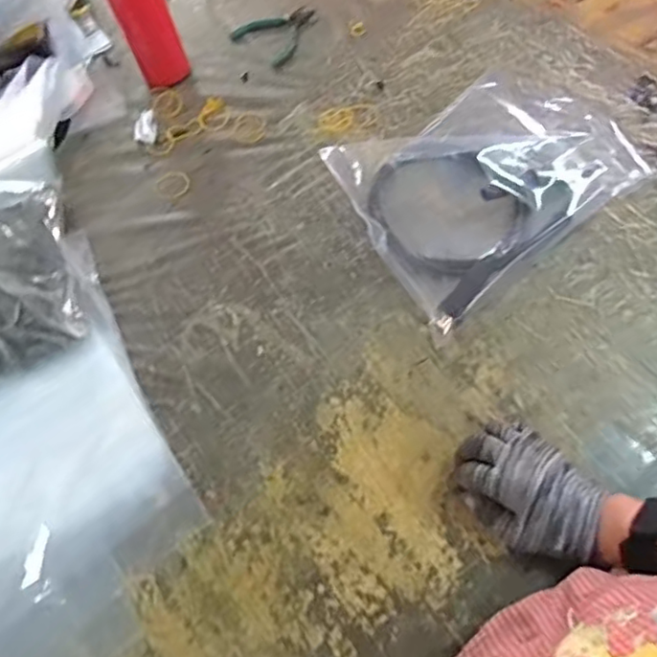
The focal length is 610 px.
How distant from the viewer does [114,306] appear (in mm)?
668

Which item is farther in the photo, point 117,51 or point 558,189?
point 117,51

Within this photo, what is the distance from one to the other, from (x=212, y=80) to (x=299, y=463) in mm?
519

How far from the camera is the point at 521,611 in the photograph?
17.46 inches

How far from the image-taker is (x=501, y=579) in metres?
0.523

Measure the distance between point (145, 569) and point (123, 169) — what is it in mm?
455

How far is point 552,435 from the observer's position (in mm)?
567

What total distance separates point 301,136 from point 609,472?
50.0cm

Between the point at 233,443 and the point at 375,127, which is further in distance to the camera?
the point at 375,127

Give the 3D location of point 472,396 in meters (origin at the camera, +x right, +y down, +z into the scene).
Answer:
(0.136, 0.062, 0.587)

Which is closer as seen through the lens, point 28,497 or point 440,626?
point 440,626

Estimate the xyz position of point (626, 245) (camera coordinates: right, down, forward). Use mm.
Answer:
(315, -90, 635)

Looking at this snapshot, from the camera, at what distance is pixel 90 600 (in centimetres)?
54.8

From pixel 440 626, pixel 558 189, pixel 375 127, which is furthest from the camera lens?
pixel 375 127

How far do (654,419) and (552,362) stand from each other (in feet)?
0.323

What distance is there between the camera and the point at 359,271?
0.653m

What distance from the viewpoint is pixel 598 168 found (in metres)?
0.659

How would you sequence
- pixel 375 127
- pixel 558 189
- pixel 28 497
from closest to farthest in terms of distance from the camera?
pixel 28 497
pixel 558 189
pixel 375 127

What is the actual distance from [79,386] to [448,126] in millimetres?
489

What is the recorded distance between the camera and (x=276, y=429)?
59.5 centimetres

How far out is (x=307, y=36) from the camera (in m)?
0.819

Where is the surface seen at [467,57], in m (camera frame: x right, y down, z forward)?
(0.185, -0.360, 0.775)

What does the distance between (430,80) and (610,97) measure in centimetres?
22.3
